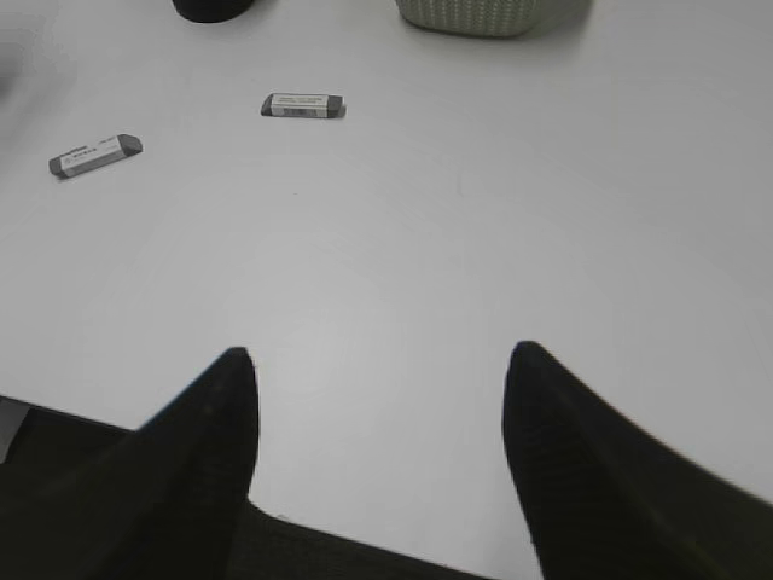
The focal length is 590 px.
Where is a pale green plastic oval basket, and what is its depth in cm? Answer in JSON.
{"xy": [457, 17], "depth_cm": 47.6}
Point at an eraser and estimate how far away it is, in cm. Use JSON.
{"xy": [116, 148], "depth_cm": 44.2}
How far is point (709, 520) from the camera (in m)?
0.06
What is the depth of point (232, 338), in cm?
36.9
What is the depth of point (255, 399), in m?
0.12
